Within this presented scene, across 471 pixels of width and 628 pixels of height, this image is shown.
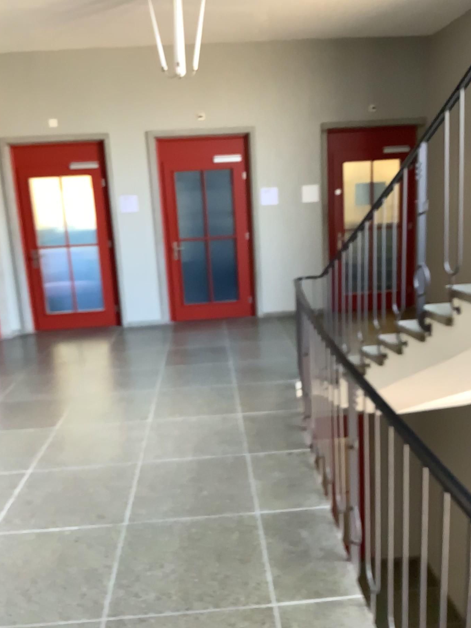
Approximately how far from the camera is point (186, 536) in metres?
2.74

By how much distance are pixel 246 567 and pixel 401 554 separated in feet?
3.08

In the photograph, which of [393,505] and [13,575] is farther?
[13,575]

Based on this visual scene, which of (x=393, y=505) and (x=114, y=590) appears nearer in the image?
(x=393, y=505)

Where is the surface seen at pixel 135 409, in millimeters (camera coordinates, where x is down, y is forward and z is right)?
(752, 4392, -787)

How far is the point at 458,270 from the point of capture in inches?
109

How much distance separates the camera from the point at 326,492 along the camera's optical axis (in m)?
2.99

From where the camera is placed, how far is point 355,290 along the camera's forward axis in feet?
13.3

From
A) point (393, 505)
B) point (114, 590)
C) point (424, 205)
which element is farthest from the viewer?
point (424, 205)

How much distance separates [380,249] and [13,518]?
8.73 ft

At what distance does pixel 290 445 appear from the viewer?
12.0ft

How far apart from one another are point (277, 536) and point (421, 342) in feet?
4.62

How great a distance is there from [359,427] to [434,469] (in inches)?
33.0

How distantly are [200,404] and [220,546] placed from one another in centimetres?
182

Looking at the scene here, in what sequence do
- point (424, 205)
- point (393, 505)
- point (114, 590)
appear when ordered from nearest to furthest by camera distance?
point (393, 505), point (114, 590), point (424, 205)

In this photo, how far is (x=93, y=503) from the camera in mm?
3090

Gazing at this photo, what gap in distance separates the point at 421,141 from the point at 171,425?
8.25 feet

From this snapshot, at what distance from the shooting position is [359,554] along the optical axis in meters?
2.36

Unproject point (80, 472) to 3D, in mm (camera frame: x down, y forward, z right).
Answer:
(970, 3446, -950)

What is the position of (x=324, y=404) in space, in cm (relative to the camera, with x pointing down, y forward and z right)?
(48, 294, 47)

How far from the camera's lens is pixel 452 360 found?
3.05m

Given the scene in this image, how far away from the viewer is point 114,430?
403 cm
